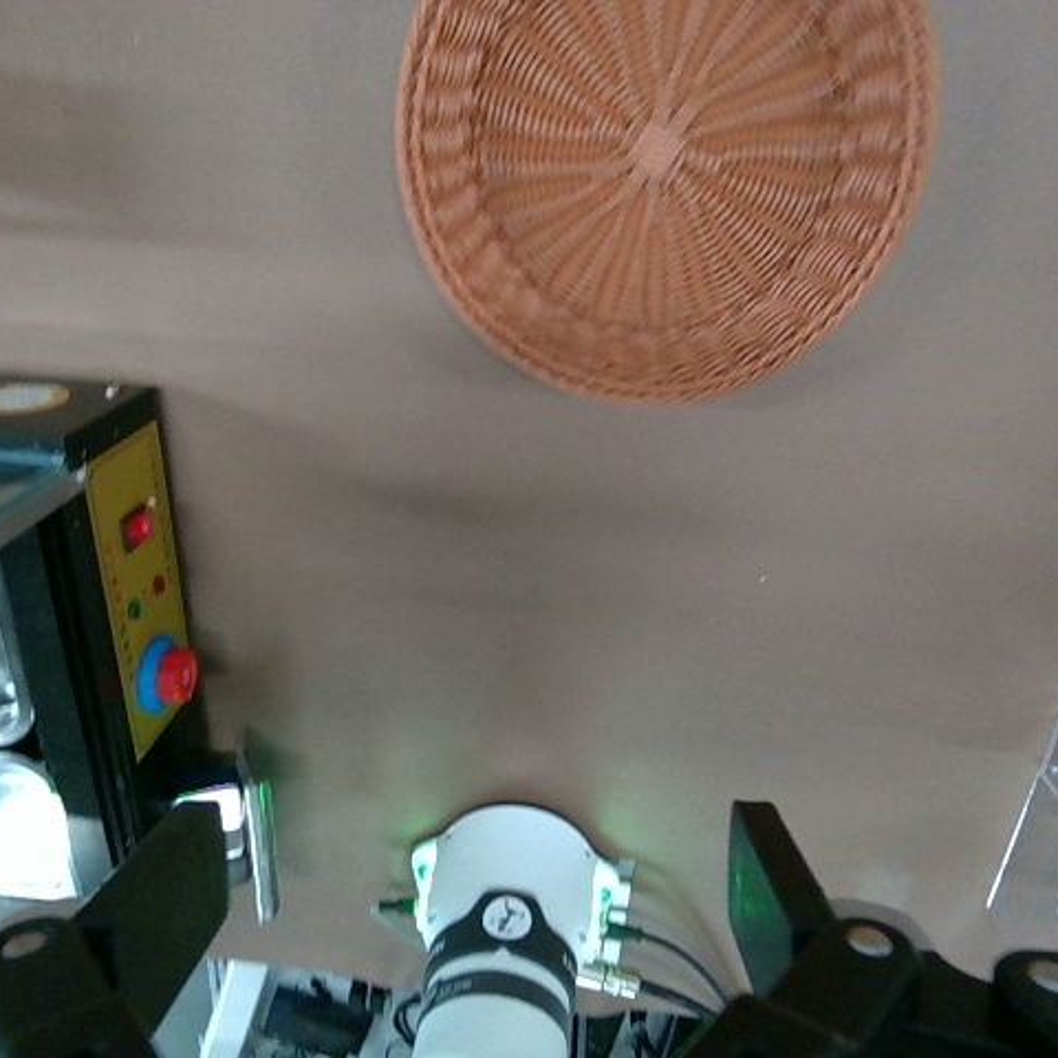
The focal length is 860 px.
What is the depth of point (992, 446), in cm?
58.0
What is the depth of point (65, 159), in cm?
54.5
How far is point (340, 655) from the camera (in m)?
0.695
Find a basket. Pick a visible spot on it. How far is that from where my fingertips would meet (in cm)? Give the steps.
Where the fingertips would meet: at (484, 814), depth ≈ 16.3 cm
Basket: at (657, 188), depth ≈ 51.5 cm
Ahead = object depth − fingertip depth = 51.5 − 16.3 = 35.2 cm
Right of the fingertips ≈ 7.8 cm
Down from the fingertips ≈ -26.5 cm
Distance = √(ahead² + right² + down²) = √(35.2² + 7.8² + (-26.5)²) = 44.7 cm
